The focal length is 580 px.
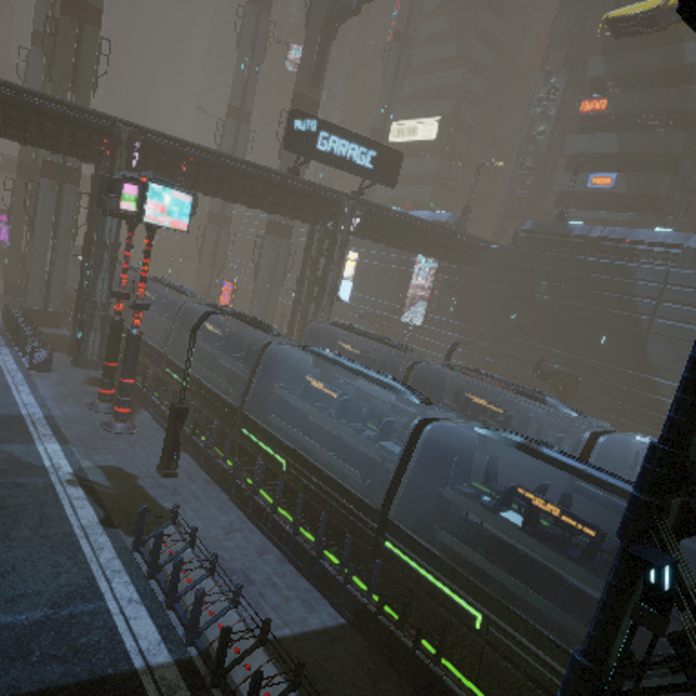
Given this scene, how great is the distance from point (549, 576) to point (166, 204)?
16.9m

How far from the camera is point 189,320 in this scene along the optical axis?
90.8 ft

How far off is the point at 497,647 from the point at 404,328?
3889 centimetres

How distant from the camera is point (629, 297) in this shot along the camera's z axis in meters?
35.6

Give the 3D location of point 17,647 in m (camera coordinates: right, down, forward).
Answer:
(-6.03, 5.47, 9.85)

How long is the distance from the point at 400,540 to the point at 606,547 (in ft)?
15.1

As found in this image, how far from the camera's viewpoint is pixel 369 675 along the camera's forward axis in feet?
38.1

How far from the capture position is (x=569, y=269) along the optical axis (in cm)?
3899

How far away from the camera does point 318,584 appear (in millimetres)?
14208

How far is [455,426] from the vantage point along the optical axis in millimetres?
15089

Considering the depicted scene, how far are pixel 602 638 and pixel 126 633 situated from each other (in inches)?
342

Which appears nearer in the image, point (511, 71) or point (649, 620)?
point (649, 620)

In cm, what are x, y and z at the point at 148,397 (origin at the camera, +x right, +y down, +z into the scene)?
(-884, 221, 2502)

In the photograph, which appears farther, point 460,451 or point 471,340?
point 471,340

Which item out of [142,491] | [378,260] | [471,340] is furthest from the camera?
[378,260]

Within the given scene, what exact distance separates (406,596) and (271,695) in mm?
4322

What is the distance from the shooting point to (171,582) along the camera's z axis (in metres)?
11.8

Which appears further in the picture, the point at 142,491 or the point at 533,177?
the point at 533,177

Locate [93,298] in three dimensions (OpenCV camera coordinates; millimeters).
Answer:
(-12783, -2392, 28627)

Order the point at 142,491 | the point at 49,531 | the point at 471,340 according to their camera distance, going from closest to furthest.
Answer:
the point at 49,531 < the point at 142,491 < the point at 471,340

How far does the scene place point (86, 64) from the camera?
34.7 meters

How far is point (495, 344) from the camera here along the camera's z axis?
4253 cm

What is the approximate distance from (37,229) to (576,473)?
34440mm
